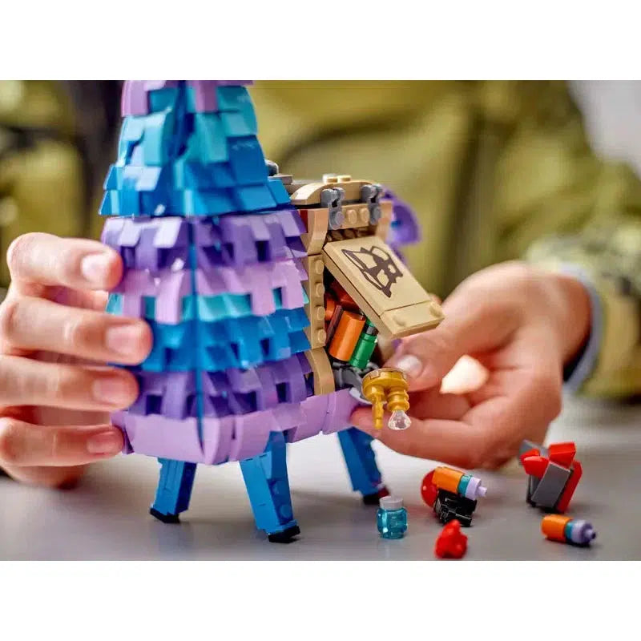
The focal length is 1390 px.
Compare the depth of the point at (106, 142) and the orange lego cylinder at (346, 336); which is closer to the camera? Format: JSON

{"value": "orange lego cylinder at (346, 336)"}

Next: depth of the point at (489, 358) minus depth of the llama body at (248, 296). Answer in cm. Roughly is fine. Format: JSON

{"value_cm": 13}

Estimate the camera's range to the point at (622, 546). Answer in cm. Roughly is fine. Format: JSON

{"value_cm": 45}

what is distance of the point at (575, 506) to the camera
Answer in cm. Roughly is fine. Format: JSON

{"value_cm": 49}

